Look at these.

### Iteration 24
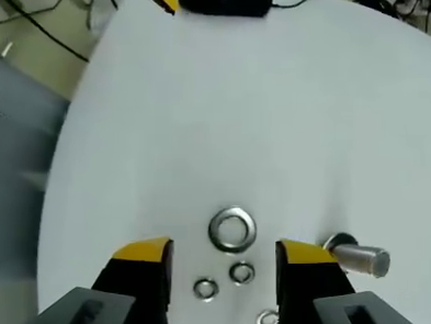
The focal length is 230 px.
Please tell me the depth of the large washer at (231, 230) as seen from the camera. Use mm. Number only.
170
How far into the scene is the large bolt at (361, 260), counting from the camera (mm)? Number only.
107
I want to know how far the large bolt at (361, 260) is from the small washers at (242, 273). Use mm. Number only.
88
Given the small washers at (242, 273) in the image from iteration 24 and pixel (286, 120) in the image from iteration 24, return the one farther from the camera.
pixel (286, 120) in the image from iteration 24
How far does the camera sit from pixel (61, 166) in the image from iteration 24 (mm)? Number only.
186

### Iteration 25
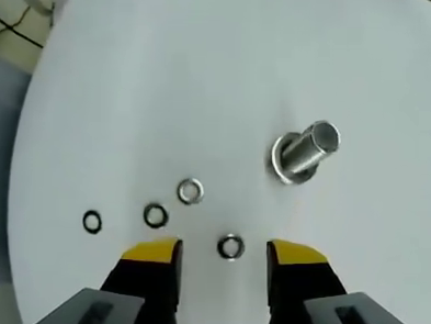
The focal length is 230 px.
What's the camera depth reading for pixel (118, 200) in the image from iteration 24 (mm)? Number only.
178
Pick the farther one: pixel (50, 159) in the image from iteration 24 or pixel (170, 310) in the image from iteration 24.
pixel (50, 159) in the image from iteration 24
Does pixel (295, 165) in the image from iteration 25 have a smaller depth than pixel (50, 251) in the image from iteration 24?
yep
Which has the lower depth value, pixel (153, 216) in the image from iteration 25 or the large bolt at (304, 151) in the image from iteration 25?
large bolt at (304, 151) in the image from iteration 25
